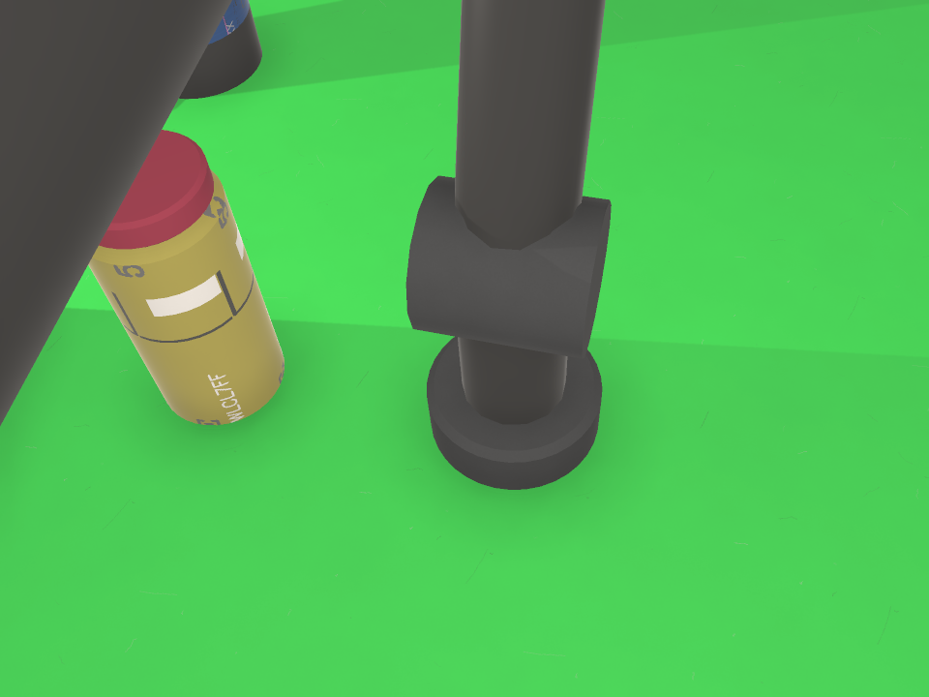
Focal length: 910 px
<question>closer to camera: the surface at [397, 117] or the surface at [424, 271]? Format: JSON</question>
<answer>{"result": "surface at [424, 271]"}</answer>
<question>how far is it the jar located at [189, 288] to the surface at [467, 131]
Answer in millimeters. Format: JSON</question>
<answer>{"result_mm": 146}</answer>
<question>Find the distance between the jar located at [189, 288] and the camera. Answer in millimeters. Format: JSON</question>
<answer>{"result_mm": 397}</answer>
<question>From the camera's point of view, is the surface at [135, 617] or the surface at [310, 378] farther away? Format: JSON</question>
<answer>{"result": "surface at [310, 378]"}</answer>
